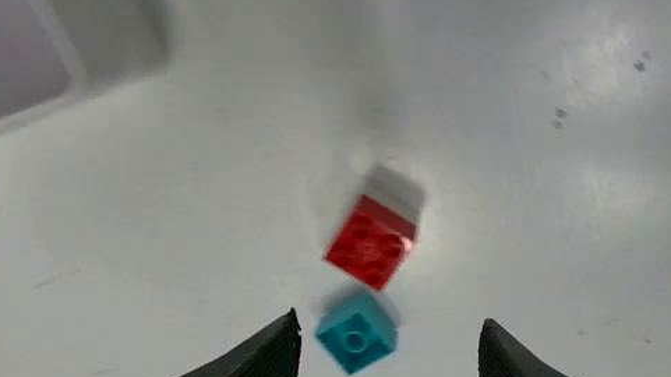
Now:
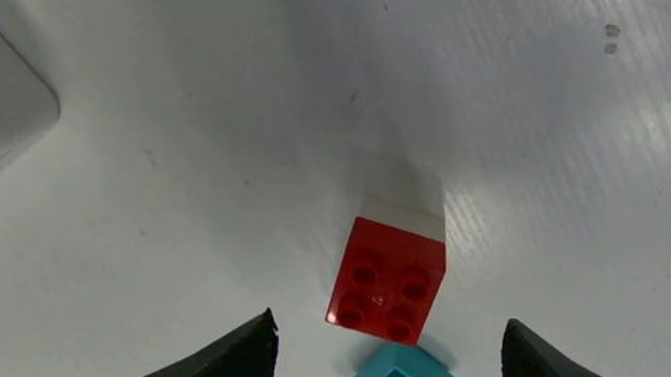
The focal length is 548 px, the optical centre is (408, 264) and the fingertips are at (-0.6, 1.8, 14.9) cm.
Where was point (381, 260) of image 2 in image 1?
[373, 225]
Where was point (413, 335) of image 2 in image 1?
[380, 285]
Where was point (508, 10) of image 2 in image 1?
[497, 82]
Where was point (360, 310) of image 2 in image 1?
[350, 256]
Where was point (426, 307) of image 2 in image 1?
[394, 268]
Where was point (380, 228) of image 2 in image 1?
[377, 206]
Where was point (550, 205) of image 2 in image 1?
[495, 221]
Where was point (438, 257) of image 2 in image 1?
[411, 236]
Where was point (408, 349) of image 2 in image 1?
[371, 298]
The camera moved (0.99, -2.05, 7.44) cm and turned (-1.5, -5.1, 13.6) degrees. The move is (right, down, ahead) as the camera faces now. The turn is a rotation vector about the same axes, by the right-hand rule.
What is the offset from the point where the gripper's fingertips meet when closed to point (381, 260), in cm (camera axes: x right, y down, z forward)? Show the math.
Same point in image 1: (373, 225)
Lens distortion: small
Corrected for the turn = (373, 225) rotated by (1.5, 5.1, -13.6) degrees = (411, 214)
Disparity in y = 214 - 260 = -46 px
Pixels from centre = 214 - 264 = -50 px
Depth = (focal length * move down - pixels from centre * move ahead) / disparity = (548 * (-2.05) - (-50) * 7.44) / (-46) = (-1123.4 - (-372)) / (-46) = -751.4 / (-46) = 16.3 cm
Right of the camera = (x - centre x) * depth / focal length = (381 - 408) * 16.3 / 548 = -0.8 cm
Down from the camera = (y - centre y) * depth / focal length = (260 - 264) * 16.3 / 548 = -0.1 cm
From the fingertips = (right, down, depth) - fingertips = (-0.8, -0.1, 16.3) - (-0.6, 1.8, 14.9) = (-0.2, -1.9, 1.4) cm
Between the fingers? no
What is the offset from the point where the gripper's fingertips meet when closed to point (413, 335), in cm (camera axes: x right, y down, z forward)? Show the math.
Same point in image 1: (380, 285)
Lens distortion: small
Corrected for the turn = (380, 285) rotated by (1.5, 5.1, -13.6) degrees = (432, 271)
Disparity in y = 271 - 335 = -64 px
Pixels from centre = 271 - 264 = 7 px
Depth = (focal length * move down - pixels from centre * move ahead) / disparity = (548 * (-2.05) - 7 * 7.44) / (-64) = (-1123.4 - 52.08) / (-64) = -1175.48 / (-64) = 18.4 cm
Right of the camera = (x - centre x) * depth / focal length = (413 - 408) * 18.4 / 548 = 0.2 cm
Down from the camera = (y - centre y) * depth / focal length = (335 - 264) * 18.4 / 548 = 2.4 cm
From the fingertips = (right, down, depth) - fingertips = (0.2, 2.4, 18.4) - (-0.6, 1.8, 14.9) = (0.8, 0.6, 3.5) cm
Between the fingers? no
